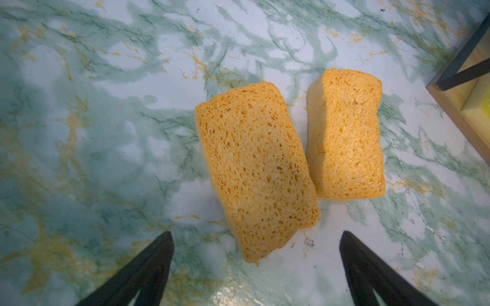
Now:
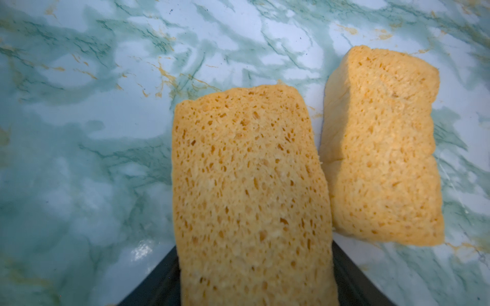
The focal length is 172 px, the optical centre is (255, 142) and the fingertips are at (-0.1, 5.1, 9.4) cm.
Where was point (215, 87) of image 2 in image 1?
[236, 73]
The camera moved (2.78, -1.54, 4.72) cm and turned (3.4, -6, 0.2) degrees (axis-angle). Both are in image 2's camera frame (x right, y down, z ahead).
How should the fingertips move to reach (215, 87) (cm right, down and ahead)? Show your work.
Same point in image 1: (236, 73)
Lens distortion: small
Corrected for the turn = (236, 73) rotated by (-3.4, 6, -0.2) degrees = (254, 85)
Shift in x = 254 - 215 = 39 px
Pixels from centre = 254 - 255 = -1 px
Depth = (focal length * move right - pixels from centre * move ahead) / shift = (172 * 2.78 - (-1) * 4.72) / 39 = (478.16 - (-4.72)) / 39 = 482.88 / 39 = 12.4 cm
Right of the camera: about -2.9 cm
Down from the camera: about -3.7 cm
Offset = (right, down, depth) - fingertips = (-2.9, -3.7, 12.4) - (-0.1, 5.1, 9.4) = (-2.8, -8.8, 3.0) cm
If I closed now, would that point be between the fingertips? no
